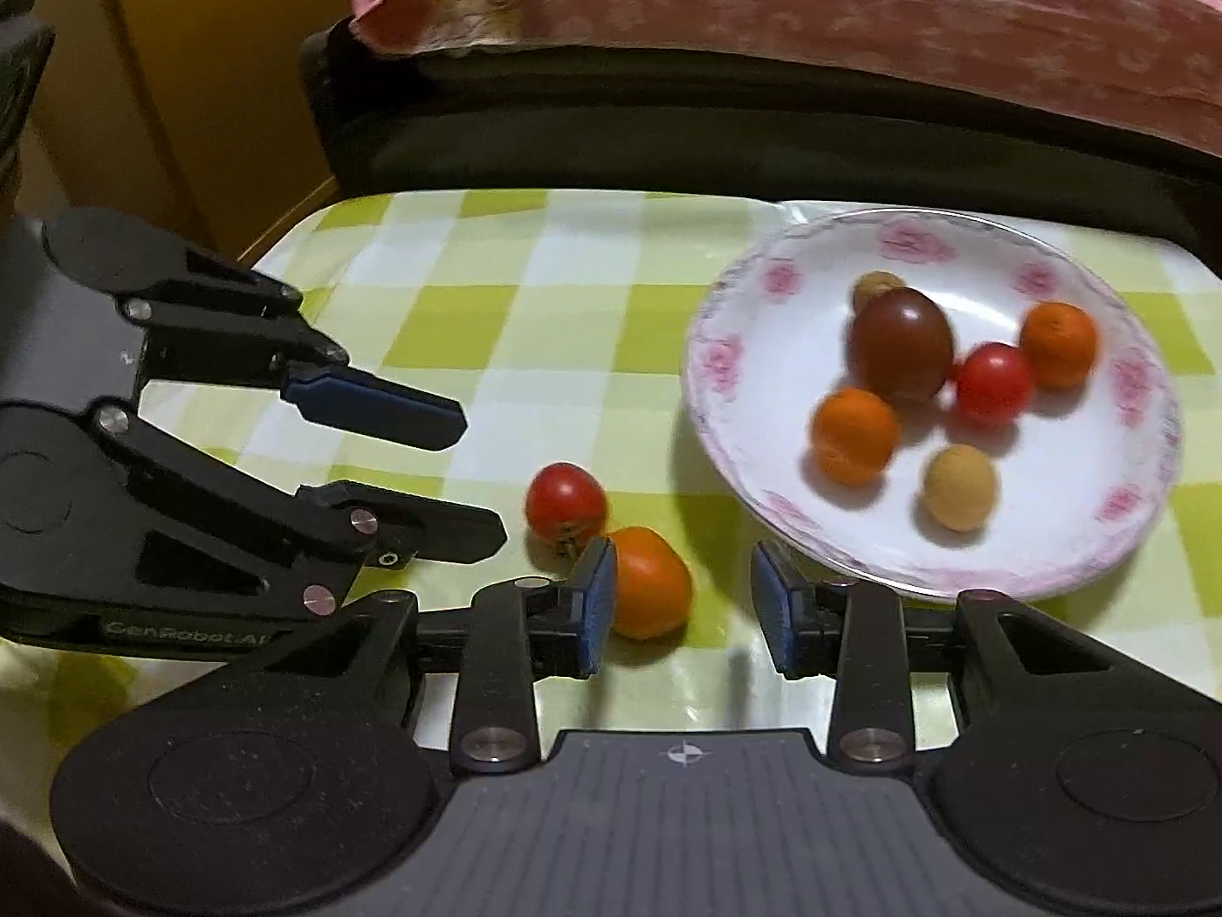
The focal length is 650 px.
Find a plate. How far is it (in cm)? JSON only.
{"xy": [1088, 465], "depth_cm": 19.9}
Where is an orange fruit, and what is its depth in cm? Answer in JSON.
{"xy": [856, 434], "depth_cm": 19.6}
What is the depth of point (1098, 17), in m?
0.229
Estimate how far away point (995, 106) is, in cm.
27.8
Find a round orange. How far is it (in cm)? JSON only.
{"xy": [652, 580], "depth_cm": 17.8}
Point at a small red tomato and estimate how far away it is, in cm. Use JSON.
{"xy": [992, 378], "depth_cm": 20.6}
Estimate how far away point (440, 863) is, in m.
0.037
